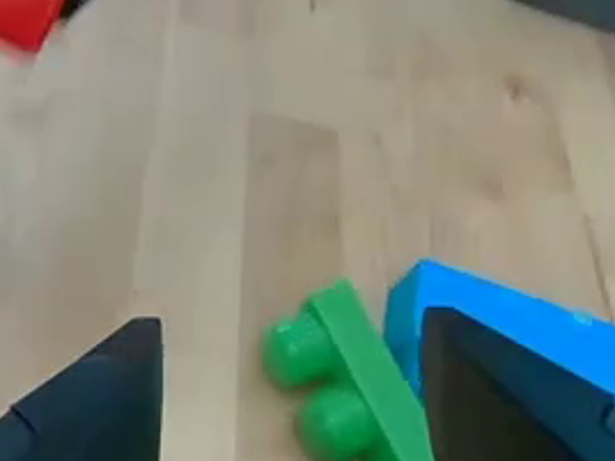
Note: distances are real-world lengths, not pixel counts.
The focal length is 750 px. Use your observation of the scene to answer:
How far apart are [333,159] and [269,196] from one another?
44 mm

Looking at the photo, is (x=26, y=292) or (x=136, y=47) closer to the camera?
(x=26, y=292)

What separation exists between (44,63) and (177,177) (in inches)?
3.30

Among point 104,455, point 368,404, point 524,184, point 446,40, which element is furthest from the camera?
point 446,40

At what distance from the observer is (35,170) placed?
30.1cm

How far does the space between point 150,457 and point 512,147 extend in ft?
1.185

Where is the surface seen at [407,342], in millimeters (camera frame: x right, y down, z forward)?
(38, 45, 302)

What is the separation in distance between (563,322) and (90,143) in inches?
8.46

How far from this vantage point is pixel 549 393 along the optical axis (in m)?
0.081

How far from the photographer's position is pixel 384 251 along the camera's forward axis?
1.145 feet

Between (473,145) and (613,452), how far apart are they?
0.352 meters

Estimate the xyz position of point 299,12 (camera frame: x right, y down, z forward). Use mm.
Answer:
(-6, -121, 416)

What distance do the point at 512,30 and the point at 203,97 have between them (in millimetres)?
223

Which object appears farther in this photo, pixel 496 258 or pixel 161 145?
pixel 496 258

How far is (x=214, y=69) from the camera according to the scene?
14.52 inches

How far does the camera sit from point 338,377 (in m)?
0.281

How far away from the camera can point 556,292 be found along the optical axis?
1.230 feet

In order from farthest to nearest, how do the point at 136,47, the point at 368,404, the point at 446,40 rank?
the point at 446,40 > the point at 136,47 > the point at 368,404

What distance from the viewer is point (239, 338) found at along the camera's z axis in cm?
29.7

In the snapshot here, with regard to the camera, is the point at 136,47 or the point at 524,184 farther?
the point at 524,184

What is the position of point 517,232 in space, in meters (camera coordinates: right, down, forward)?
(0.103, 0.001, 0.386)

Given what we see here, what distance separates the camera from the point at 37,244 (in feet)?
0.931

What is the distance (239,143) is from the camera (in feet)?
1.150
